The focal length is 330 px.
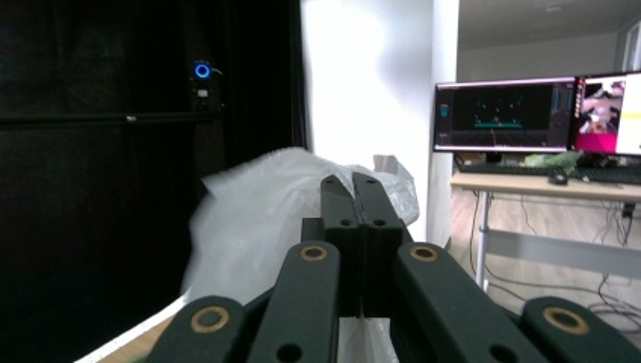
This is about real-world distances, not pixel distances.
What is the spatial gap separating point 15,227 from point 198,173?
0.691 m

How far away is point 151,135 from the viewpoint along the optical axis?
1356mm

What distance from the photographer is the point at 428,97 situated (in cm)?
163.5

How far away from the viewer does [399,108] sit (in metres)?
1.694

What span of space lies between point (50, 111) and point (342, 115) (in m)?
1.260

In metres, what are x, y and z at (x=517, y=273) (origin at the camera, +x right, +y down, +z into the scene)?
(1.220, 0.557, 1.999)

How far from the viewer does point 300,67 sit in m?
1.689

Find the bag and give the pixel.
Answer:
(257,220)

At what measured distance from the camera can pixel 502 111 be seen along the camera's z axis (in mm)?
1592

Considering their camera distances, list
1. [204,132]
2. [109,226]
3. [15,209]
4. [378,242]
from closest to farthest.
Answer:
[378,242], [15,209], [109,226], [204,132]

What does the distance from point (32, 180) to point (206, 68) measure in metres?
0.792

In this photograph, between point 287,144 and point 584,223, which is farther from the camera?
point 584,223

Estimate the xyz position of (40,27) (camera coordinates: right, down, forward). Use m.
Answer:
(-0.845, -0.468, 0.990)

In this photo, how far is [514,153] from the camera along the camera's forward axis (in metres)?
1.612

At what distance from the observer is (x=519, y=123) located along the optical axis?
62.09 inches

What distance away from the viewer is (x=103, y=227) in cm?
121.5

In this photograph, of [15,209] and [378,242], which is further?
[15,209]

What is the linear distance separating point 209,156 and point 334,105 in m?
0.723
